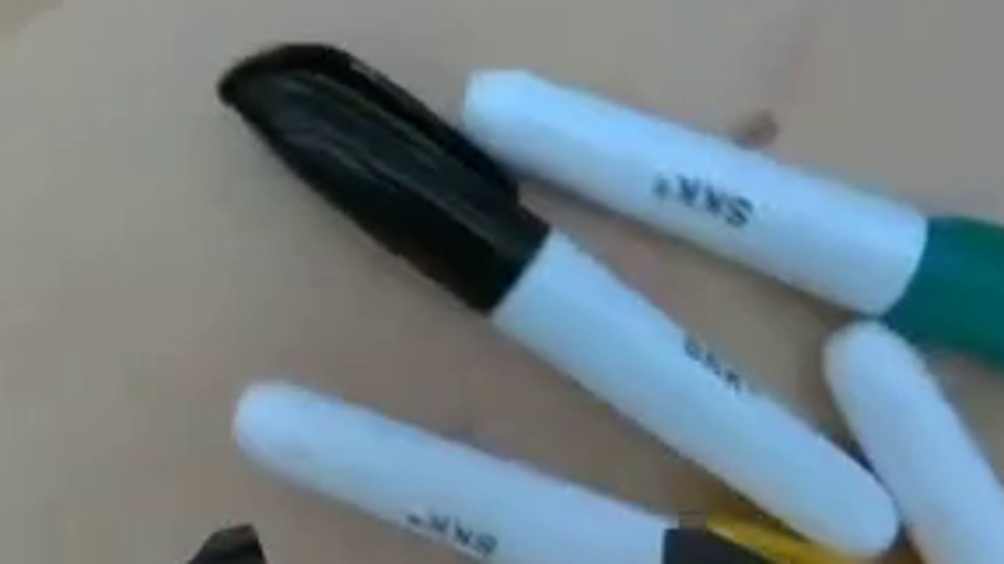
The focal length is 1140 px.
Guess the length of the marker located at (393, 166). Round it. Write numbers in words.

Nine centimetres.

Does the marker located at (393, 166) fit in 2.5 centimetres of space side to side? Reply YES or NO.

YES.

